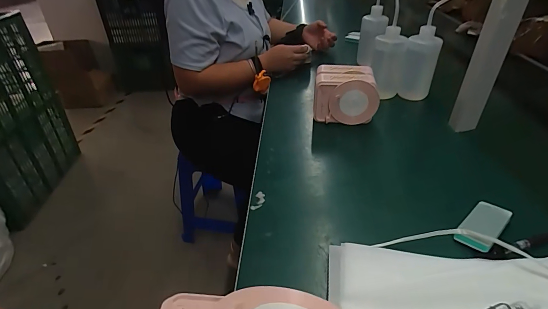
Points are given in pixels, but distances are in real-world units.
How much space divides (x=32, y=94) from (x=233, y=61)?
3.825 feet

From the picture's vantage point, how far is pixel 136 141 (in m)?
2.023

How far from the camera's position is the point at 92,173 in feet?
6.303

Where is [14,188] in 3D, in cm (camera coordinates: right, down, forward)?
(-108.9, 14.3, 130.9)

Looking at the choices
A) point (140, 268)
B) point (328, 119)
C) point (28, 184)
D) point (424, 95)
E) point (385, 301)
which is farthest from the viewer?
point (28, 184)

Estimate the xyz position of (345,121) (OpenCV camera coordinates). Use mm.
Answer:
(156, -72, 679)

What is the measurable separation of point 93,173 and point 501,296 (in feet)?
6.880

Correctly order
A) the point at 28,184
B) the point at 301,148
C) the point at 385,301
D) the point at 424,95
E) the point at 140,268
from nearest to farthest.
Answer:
the point at 385,301 → the point at 301,148 → the point at 424,95 → the point at 140,268 → the point at 28,184

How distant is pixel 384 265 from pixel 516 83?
2.833 feet

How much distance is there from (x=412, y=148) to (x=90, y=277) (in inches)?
49.69

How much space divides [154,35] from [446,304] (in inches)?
90.33

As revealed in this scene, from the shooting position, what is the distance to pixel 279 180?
21.20 inches

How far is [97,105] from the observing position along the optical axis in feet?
7.352

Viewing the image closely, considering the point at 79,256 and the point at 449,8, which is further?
the point at 449,8

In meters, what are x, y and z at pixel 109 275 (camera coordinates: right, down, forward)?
(-0.655, 0.481, 1.240)

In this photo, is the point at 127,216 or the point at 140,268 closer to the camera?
the point at 140,268

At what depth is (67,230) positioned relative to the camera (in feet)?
4.556

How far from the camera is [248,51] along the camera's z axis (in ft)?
2.975

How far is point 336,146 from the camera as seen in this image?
680mm

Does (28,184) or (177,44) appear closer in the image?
(177,44)

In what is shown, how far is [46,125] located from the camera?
1.529m

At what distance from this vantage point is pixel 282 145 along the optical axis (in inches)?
24.34

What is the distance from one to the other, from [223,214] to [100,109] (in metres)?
1.515
